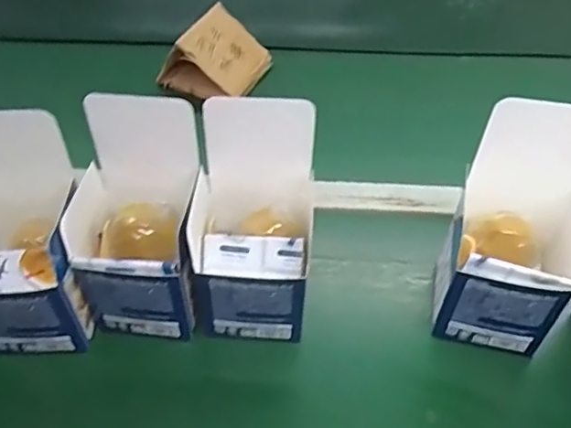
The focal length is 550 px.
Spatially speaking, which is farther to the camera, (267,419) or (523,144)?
(267,419)

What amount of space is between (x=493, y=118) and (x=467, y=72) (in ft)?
1.510

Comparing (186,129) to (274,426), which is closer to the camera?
(186,129)

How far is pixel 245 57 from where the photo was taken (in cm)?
69.3

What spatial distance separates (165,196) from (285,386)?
0.194 metres

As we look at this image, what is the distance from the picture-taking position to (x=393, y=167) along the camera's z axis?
88.7 cm

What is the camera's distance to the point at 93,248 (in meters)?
0.427

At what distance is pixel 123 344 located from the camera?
449mm

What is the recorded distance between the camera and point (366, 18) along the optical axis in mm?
819

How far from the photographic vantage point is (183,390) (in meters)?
0.458

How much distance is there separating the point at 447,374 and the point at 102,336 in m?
0.286

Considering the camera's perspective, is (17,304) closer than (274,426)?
Yes

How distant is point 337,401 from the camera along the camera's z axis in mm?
471

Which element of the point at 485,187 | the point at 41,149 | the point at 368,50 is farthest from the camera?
the point at 368,50

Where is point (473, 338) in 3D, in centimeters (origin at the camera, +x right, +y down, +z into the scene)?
(15.3, 10.2, 45.7)

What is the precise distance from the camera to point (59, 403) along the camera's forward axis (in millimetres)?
441

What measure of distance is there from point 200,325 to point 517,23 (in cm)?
67.2

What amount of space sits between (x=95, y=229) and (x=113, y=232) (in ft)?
0.045

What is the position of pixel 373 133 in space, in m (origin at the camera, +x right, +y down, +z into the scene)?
(0.136, -0.125, 0.859)

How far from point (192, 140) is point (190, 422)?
0.773ft

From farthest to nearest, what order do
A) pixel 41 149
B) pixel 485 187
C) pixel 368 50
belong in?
1. pixel 368 50
2. pixel 485 187
3. pixel 41 149

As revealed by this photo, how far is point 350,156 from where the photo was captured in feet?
2.851

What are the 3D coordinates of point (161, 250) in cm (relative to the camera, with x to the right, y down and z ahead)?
(-10.3, 3.0, 45.1)
